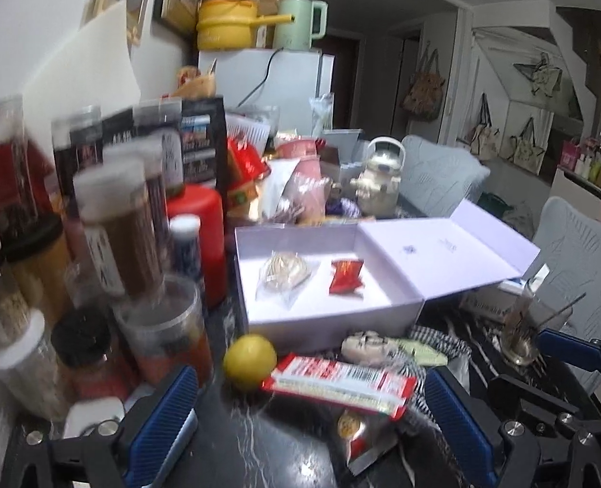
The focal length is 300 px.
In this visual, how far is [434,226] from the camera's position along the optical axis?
53.5 cm

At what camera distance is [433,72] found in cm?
198.2

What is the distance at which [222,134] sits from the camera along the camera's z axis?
1.421 feet

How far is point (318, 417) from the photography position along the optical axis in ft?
0.85

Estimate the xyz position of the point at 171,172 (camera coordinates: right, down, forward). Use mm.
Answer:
(-145, -85, 306)

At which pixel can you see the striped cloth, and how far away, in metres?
(435, 343), 0.330 metres

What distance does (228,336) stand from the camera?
1.144 feet

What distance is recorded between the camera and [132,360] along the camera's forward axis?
9.50 inches

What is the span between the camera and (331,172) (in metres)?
0.72

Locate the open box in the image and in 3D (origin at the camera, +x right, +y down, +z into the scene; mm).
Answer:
[334, 316], at (38, 80, 318)

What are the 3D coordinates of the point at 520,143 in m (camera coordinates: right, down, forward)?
(1.885, -0.955, 1.943)

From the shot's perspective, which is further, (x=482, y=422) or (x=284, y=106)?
(x=284, y=106)

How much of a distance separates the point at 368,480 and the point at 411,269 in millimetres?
287

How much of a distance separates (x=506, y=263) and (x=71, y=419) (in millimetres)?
634

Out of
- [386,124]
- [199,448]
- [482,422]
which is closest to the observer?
[482,422]

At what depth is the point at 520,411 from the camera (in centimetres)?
9.0

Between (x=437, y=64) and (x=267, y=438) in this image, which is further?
(x=437, y=64)

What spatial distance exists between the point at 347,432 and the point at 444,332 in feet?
0.80

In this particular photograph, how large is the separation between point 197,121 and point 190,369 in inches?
15.31
